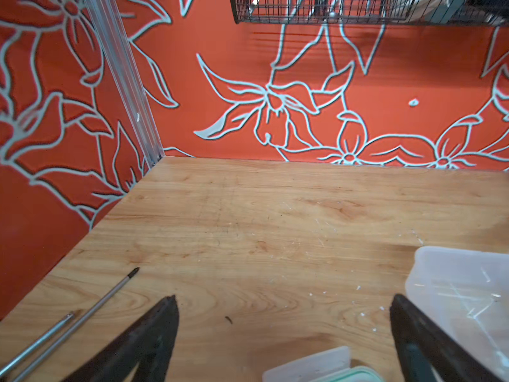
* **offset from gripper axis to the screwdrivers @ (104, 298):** Left by 21.8 centimeters, down by 14.9 centimeters
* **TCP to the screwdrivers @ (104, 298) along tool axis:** 11.5 centimeters
